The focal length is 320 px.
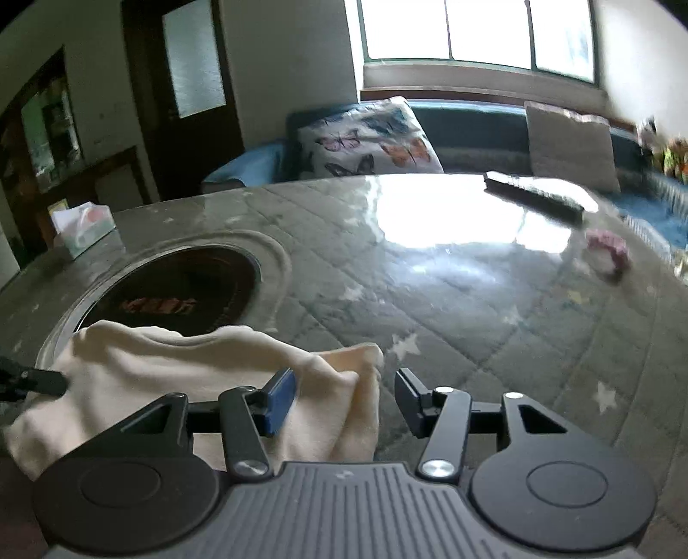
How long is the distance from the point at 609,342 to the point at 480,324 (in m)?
0.114

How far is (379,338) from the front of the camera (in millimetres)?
228

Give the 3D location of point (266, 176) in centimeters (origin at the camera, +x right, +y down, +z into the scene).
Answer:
(-37.0, -57.8, 142.7)

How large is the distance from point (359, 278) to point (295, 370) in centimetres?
14.0

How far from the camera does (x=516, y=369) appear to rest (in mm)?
189

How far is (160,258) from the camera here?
15.09 inches

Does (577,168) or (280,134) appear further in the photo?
(280,134)

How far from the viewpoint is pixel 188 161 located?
2.121 m

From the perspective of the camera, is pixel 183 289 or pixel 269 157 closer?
pixel 183 289

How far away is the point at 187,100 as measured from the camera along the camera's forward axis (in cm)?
200.2

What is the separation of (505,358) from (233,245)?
322 mm

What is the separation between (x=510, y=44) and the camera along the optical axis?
167.5cm

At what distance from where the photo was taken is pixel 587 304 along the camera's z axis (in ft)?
0.740

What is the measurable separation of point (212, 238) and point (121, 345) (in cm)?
23.2

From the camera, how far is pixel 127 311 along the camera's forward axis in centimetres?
29.8

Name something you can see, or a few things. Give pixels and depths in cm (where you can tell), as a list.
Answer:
- garment [171,369]: 17.1 cm
- pink hair tie [608,254]
- butterfly cushion [369,140]: 139.9 cm
- black remote [533,196]: 39.5 cm
- tissue box [84,234]: 45.7 cm

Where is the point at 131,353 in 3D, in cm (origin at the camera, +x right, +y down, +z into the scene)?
(-16.1, 4.1, 20.3)
